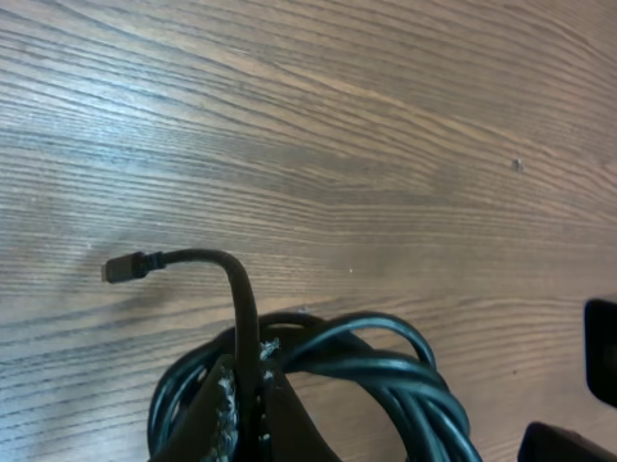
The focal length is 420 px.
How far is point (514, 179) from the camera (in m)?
0.413
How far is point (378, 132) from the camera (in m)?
0.330
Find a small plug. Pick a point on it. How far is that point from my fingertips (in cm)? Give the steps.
Where the fingertips would meet: pixel (250, 379), depth ≈ 9.5 cm
Small plug: pixel (129, 267), depth ≈ 24.8 cm
Ahead = object depth - fingertip depth = 24.8 - 9.5 = 15.3 cm
Right of the fingertips ≈ -7.3 cm
Down from the fingertips ≈ -1.2 cm
Straight-line distance = √(ahead² + right² + down²) = √(15.3² + (-7.3)² + (-1.2)²) = 17.0 cm
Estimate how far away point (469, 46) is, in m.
0.367
